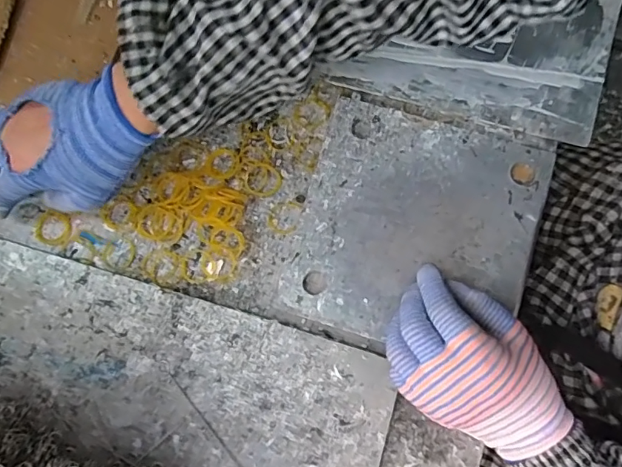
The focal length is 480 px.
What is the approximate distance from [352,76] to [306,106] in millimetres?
49

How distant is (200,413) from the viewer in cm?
38.0

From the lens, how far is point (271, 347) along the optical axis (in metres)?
0.388

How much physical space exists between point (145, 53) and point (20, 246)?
215mm

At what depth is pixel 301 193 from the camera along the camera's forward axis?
0.421 m

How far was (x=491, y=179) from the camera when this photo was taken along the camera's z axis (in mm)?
409

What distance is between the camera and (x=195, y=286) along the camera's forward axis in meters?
0.408

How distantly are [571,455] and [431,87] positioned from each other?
0.999 ft

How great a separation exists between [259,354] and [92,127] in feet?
0.688

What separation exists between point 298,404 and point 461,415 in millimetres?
122

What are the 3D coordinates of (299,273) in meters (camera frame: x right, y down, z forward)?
(-0.010, 0.034, 0.403)

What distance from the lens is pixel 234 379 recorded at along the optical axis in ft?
1.260

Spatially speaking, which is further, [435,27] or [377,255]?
[377,255]

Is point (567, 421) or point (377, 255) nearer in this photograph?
point (567, 421)

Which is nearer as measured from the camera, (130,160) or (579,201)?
(130,160)

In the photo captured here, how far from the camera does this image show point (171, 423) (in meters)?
0.379

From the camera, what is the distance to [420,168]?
41.3 cm

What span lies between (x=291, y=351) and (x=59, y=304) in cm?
19.4

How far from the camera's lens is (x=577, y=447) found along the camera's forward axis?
33.2 cm

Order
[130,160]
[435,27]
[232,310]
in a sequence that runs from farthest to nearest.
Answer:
[232,310], [130,160], [435,27]

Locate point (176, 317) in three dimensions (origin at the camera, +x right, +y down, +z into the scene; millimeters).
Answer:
(-110, 68, 393)

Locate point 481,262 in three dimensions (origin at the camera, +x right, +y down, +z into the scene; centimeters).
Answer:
(14.1, 2.4, 39.8)

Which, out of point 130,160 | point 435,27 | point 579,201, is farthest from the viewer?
point 579,201
